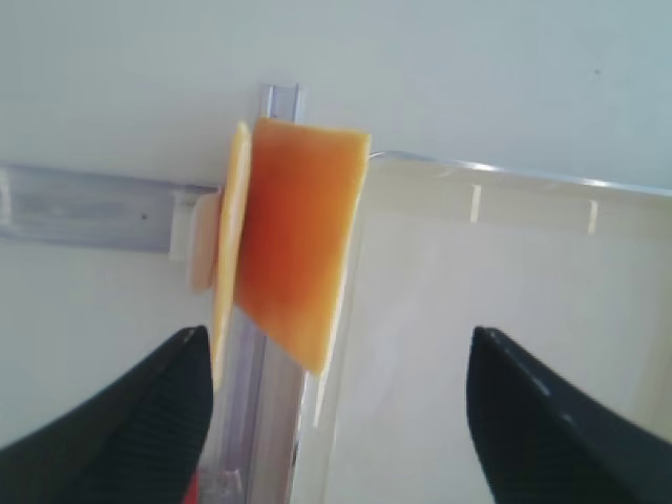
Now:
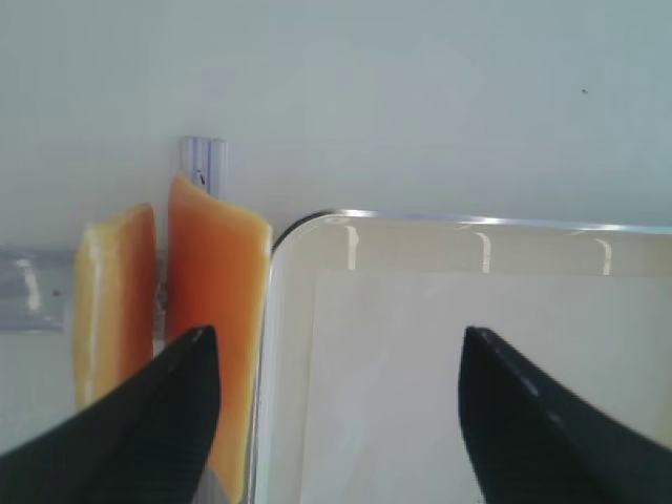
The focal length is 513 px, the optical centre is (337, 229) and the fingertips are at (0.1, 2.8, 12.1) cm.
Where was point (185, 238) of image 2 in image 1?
[270, 170]
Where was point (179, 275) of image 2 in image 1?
[258, 204]
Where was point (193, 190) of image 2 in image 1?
[285, 124]
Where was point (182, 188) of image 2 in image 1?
[270, 125]
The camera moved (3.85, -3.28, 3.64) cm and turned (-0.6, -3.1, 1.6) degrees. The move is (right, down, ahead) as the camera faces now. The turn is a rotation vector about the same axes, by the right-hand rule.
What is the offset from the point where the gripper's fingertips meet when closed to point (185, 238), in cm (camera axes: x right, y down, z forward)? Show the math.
In image 1: (270, 170)
Lens distortion: small
With the camera's turn undone = (270, 170) rotated by (0.6, 3.1, -1.6) degrees = (296, 166)
Parallax in x = 296 - 185 = 111 px
Pixels from centre = 296 - 337 = -41 px
Depth = (focal length × move right - pixels from centre × move ahead) / parallax = (513 × 3.85 - (-41) × 3.64) / 111 = (1975.05 - (-149.24)) / 111 = 2124.29 / 111 = 19.1 cm
Right of the camera = (x - centre x) × depth / focal length = (185 - 337) × 19.1 / 513 = -5.7 cm
Down from the camera = (y - centre y) × depth / focal length = (238 - 229) × 19.1 / 513 = 0.3 cm
Offset = (right, down, depth) - fingertips = (-5.7, 0.3, 19.1) - (0.1, 2.8, 12.1) = (-5.8, -2.5, 7.0) cm
Would closing now pinch that exact spot? no
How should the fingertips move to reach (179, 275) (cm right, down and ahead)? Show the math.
In image 1: (258, 204)
Lens distortion: small
With the camera's turn undone = (258, 204) rotated by (0.6, 3.1, -1.6) degrees = (285, 201)
Parallax in x = 285 - 179 = 106 px
Pixels from centre = 285 - 337 = -52 px
Depth = (focal length × move right - pixels from centre × move ahead) / parallax = (513 × 3.85 - (-52) × 3.64) / 106 = (1975.05 - (-189.28)) / 106 = 2164.33 / 106 = 20.4 cm
Right of the camera = (x - centre x) × depth / focal length = (179 - 337) × 20.4 / 513 = -6.3 cm
Down from the camera = (y - centre y) × depth / focal length = (275 - 229) × 20.4 / 513 = 1.8 cm
Offset = (right, down, depth) - fingertips = (-6.3, 1.8, 20.4) - (0.1, 2.8, 12.1) = (-6.4, -1.0, 8.3) cm
Would closing now pinch that exact spot? no
